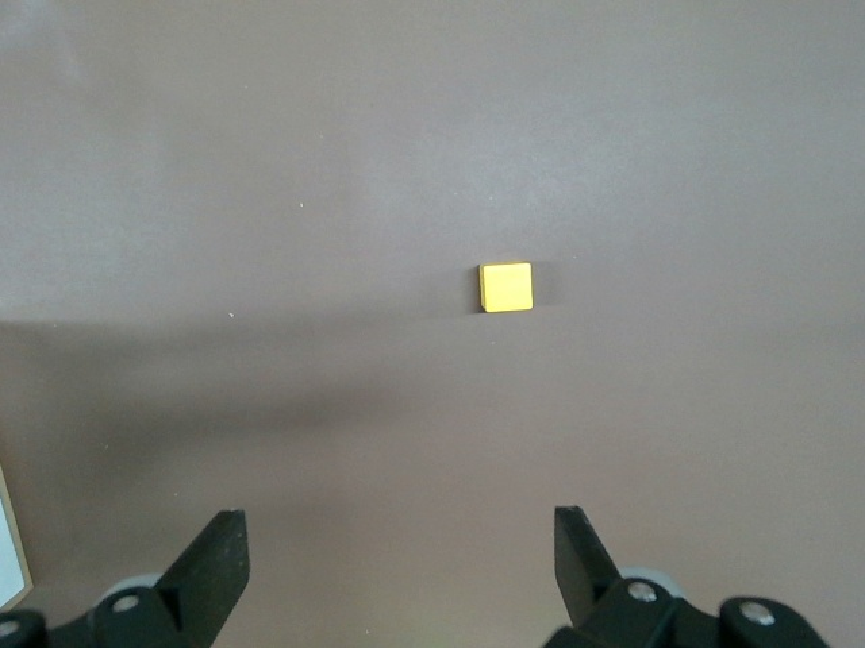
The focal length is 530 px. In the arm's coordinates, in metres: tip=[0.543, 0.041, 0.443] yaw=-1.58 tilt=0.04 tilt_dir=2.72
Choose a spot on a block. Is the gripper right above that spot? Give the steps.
Block: at (507, 286)
Where the gripper would land: (429, 317)
Offset right in the picture ≈ 0.085 m
Offset up in the picture ≈ 0.039 m
Picture right, in the arm's axes = (cos(yaw), sin(yaw)) = (cos(-1.58), sin(-1.58)) = (-0.009, -1.000)
Picture up, in the arm's axes = (-sin(yaw), cos(yaw)) = (1.000, -0.009)
Move = offset right × picture right + offset up × picture up = 0.085 × (-0.009, -1.000) + 0.039 × (1.000, -0.009) = (0.038, -0.085) m
Target = tip + move = (0.543, 0.041) + (0.038, -0.085) = (0.581, -0.044) m
Distance to move = √(0.038² + (-0.085)²) = 0.093 m
Lined up (within 0.02 m)? 0.093 ≥ 0.02, so no
